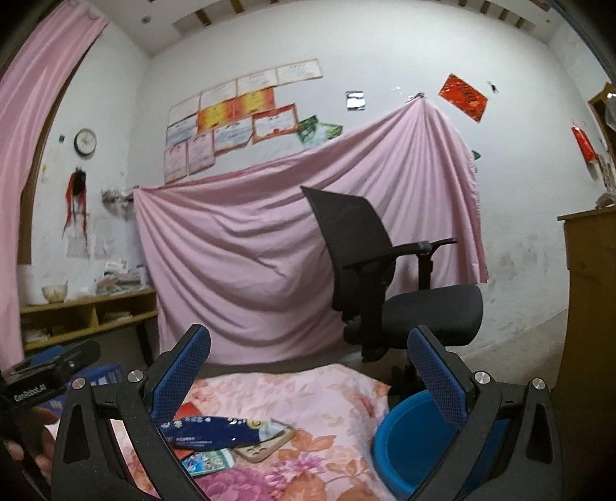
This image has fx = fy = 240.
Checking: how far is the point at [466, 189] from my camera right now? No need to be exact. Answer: 92 cm
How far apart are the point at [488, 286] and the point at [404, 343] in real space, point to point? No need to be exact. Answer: 92 cm
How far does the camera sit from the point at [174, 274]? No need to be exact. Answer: 117 cm
